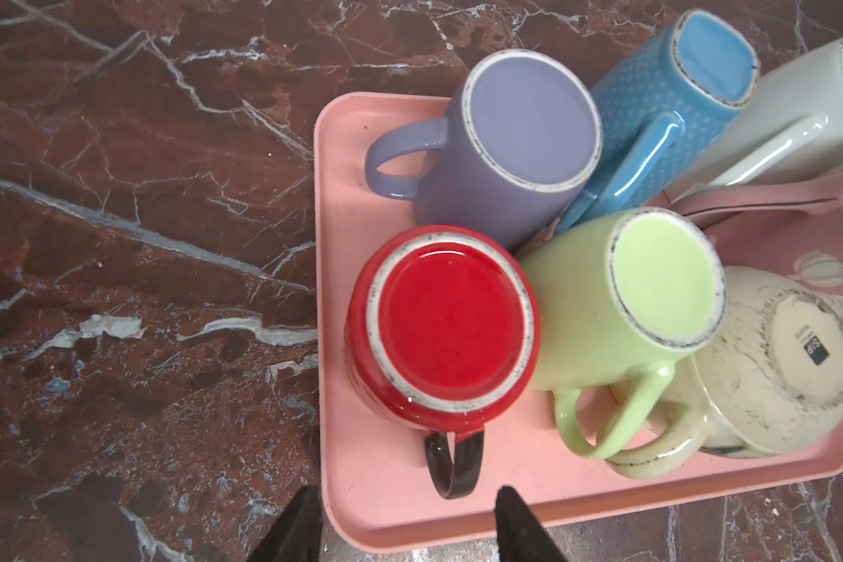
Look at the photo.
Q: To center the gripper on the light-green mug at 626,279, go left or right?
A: right
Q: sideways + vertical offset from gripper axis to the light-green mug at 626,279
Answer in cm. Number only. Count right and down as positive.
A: [+8.7, -3.5]
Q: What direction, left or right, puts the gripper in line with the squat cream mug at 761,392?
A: right
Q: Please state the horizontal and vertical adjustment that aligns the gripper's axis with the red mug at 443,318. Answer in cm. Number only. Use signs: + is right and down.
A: [+1.4, -2.1]
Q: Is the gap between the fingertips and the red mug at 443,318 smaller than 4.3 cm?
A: No
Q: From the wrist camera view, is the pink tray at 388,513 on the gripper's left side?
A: Yes
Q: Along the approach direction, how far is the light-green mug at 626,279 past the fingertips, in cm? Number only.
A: 6.8
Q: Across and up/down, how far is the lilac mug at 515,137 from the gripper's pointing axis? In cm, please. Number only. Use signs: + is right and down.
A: [+5.1, -8.2]
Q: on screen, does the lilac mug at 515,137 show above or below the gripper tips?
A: Above
